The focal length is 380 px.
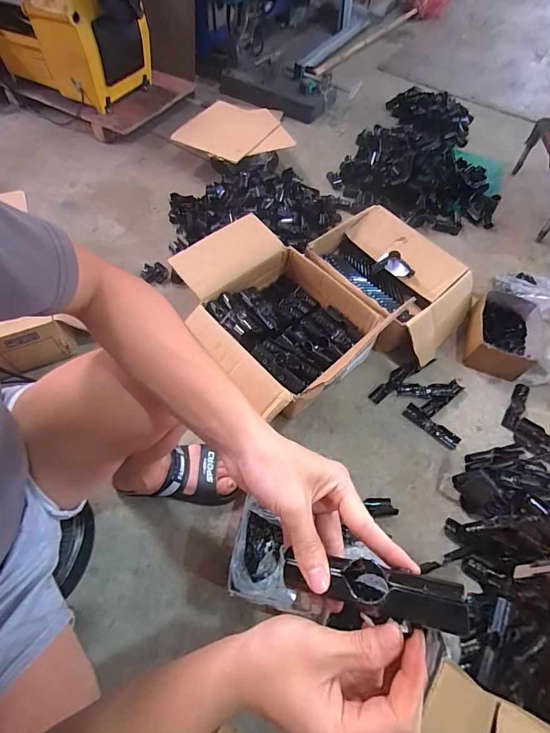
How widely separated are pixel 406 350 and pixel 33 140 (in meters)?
1.461

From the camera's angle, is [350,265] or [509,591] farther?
[350,265]

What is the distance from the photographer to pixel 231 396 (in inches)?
13.40

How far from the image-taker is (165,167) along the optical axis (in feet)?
4.219

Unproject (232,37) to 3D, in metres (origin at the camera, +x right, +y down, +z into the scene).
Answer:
(-0.175, -1.374, 1.449)

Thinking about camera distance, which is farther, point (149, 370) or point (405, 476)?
point (405, 476)

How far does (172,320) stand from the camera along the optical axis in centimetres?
37.3

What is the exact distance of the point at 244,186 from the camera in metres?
1.131

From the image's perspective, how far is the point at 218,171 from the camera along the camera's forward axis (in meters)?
1.220

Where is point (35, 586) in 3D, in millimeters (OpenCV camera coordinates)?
(-305, 276, 507)

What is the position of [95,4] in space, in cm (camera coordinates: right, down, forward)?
(-52.9, -106.5, 100.9)

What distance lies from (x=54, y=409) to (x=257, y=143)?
3.422ft

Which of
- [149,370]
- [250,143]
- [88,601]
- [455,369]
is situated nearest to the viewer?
[149,370]

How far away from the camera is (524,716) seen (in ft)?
1.831

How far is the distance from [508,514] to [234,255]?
77.8 cm

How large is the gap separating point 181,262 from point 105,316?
0.537 m

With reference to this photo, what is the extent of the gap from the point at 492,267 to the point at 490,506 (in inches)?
28.98

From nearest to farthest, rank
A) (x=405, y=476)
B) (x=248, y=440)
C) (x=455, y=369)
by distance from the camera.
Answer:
1. (x=248, y=440)
2. (x=405, y=476)
3. (x=455, y=369)

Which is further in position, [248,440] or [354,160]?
[354,160]

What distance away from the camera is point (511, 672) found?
0.662 metres

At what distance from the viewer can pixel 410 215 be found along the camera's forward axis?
1.166 meters

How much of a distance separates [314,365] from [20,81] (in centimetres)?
154.8

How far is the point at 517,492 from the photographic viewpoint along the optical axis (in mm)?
774
